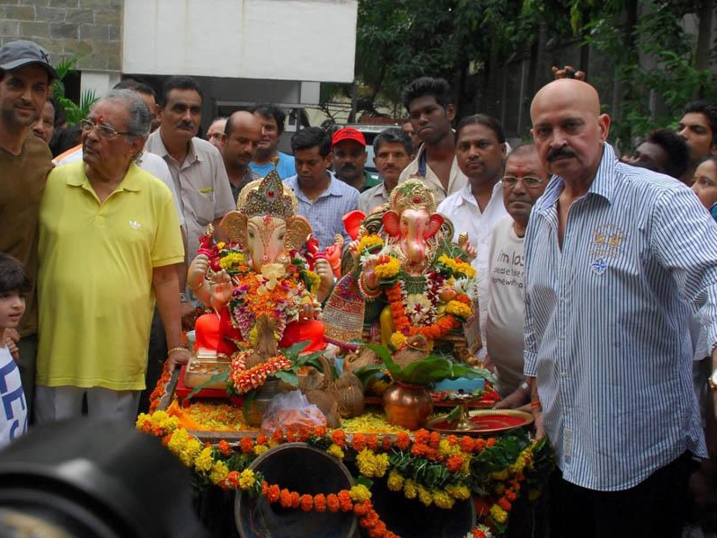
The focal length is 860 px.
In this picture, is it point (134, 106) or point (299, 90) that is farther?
point (299, 90)

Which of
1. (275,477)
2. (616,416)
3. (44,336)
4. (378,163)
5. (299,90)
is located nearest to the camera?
(616,416)

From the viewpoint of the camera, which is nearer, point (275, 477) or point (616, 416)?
point (616, 416)

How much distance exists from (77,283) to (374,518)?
1676mm

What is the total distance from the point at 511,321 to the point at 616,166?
1.32 metres

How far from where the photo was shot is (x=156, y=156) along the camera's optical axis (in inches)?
189

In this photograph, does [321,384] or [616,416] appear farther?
[321,384]

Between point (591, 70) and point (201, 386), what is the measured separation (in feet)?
34.4

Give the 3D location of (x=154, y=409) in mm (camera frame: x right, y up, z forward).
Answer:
(-882, -608, 3689)

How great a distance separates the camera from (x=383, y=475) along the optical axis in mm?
3205

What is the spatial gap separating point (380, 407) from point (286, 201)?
42.2 inches

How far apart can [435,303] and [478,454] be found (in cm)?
95

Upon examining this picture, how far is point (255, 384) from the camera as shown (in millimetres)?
3338

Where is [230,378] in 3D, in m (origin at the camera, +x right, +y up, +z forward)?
(-0.52, -0.44, 3.44)

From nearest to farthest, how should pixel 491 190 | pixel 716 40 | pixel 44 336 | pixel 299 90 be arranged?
pixel 44 336, pixel 491 190, pixel 716 40, pixel 299 90

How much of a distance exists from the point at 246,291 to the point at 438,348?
941 mm

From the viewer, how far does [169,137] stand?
17.0 feet

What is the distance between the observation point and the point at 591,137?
277 cm

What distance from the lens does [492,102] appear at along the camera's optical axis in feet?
52.4

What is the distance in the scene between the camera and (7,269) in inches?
136

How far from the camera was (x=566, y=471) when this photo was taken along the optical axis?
2857 mm

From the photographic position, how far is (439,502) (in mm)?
3158

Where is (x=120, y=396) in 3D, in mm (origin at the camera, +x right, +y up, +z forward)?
(-1102, -590, 3945)
